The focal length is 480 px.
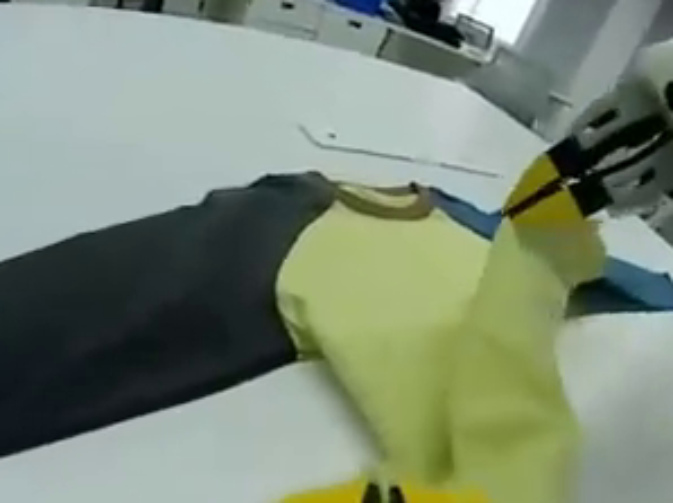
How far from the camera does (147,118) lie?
17.29 inches

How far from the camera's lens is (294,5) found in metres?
2.180

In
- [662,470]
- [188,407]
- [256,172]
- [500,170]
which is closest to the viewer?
[188,407]

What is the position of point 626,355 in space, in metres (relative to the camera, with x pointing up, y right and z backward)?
(-0.092, 0.265, -0.370)

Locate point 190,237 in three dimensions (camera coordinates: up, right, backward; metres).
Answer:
(0.010, -0.094, -0.296)

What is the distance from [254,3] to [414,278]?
2199 millimetres

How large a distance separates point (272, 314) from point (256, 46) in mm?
702

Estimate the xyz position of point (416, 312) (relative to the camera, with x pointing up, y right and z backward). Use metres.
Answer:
(-0.040, 0.053, -0.312)

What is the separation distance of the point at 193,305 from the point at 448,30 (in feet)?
10.432

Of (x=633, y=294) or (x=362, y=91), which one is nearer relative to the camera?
(x=633, y=294)

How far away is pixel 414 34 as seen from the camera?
2.598 metres

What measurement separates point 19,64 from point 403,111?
57.8 centimetres

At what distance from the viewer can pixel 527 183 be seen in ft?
0.938

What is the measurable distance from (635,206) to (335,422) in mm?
219

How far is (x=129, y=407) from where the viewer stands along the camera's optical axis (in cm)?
19.0

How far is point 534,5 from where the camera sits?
183.53 inches

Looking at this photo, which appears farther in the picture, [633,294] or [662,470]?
[633,294]

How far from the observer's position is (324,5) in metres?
2.237

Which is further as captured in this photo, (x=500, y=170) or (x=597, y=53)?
(x=597, y=53)

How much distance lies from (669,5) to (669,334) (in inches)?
206.27

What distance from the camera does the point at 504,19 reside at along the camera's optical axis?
5013 millimetres

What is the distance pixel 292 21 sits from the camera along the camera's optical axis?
2225 millimetres

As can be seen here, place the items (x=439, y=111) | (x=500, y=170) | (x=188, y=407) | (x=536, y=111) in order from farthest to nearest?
(x=536, y=111), (x=439, y=111), (x=500, y=170), (x=188, y=407)
